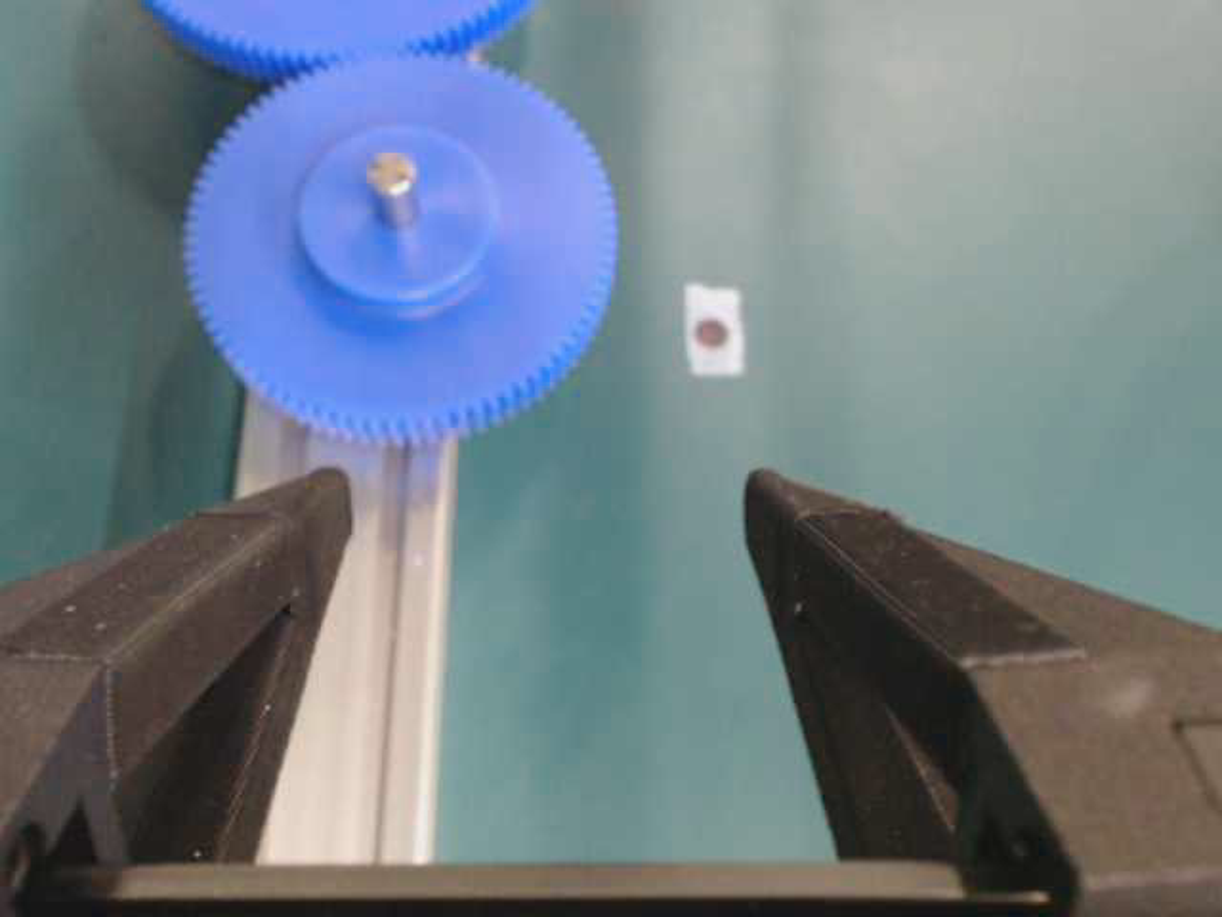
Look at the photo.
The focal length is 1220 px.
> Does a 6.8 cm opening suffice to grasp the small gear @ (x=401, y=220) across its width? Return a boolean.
false
